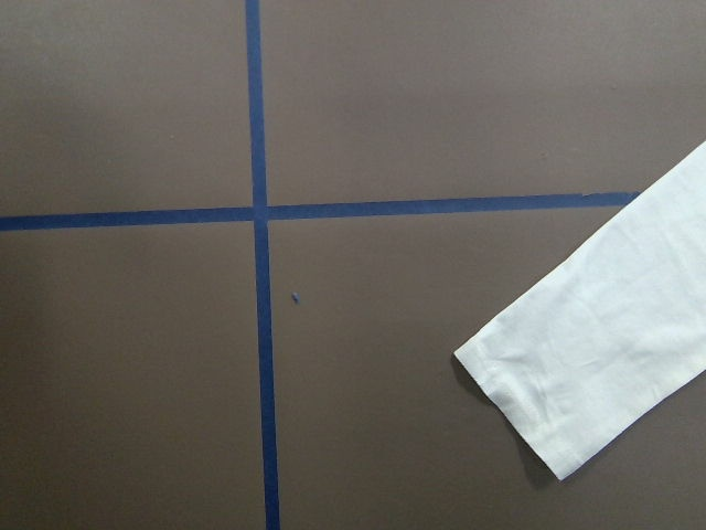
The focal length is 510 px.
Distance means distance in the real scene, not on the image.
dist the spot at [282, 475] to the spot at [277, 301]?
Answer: ~124 mm
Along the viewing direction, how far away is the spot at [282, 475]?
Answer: ~368 mm
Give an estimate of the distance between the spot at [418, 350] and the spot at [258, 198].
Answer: ~158 mm
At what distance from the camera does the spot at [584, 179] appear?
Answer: ~370 mm
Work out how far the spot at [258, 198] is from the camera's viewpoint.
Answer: ~367 mm
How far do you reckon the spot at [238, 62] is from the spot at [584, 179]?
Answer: ~262 mm
